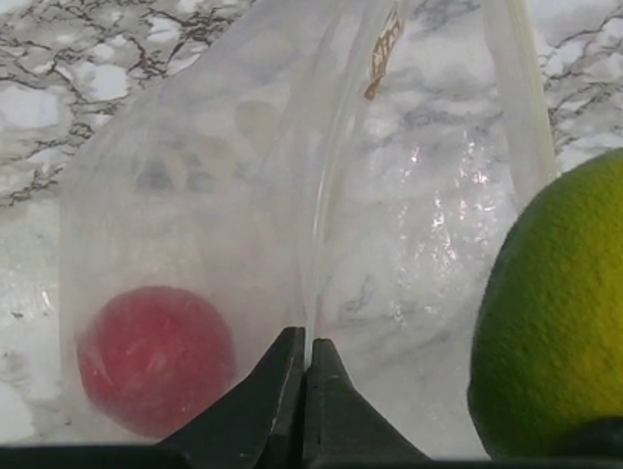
Prompt: Can you estimate how far the spot at (383, 255) is from the spot at (473, 209) in millimeters?
Response: 66

Prompt: whats closer to the camera the spot at (305, 425) or the spot at (473, 209)
Response: spot at (305, 425)

Prompt: I want to know how far the spot at (383, 255) is from the camera. Report lengths in millimeters.
Response: 362

Prompt: What's the distance from my viewpoint to the spot at (192, 436) in millimeters?
Response: 81

Prompt: Need depth of the spot at (407, 175) from the camera. Report lengths in millimeters.
Response: 371

Prompt: Which is nearer to the camera, would you say: the spot at (587, 373) or the spot at (398, 417)?
Response: spot at (587, 373)

Prompt: need distance the spot at (587, 373) to the spot at (305, 425)
Report lengths in millimeters.
Response: 43

Prompt: The spot at (192, 436) and the spot at (398, 417): distance in millimeters?
Response: 289

